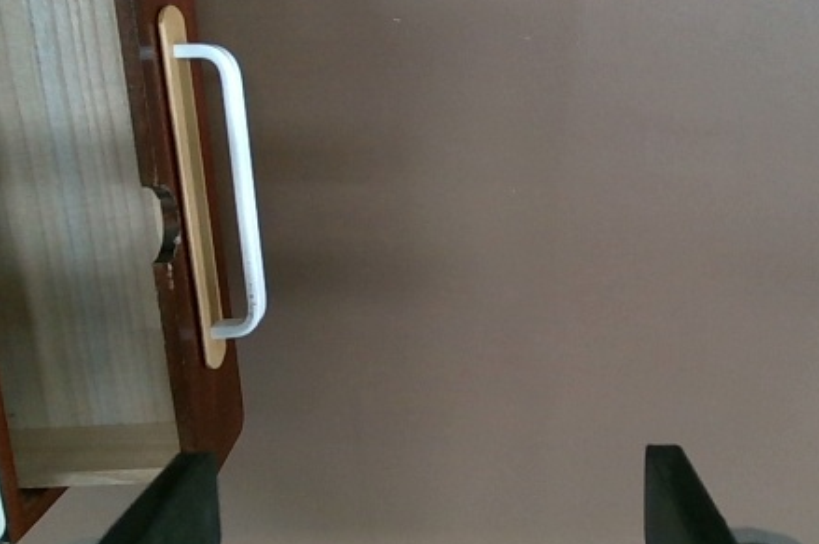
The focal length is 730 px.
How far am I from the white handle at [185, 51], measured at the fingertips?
About 29.4 cm from the white handle at [185, 51].
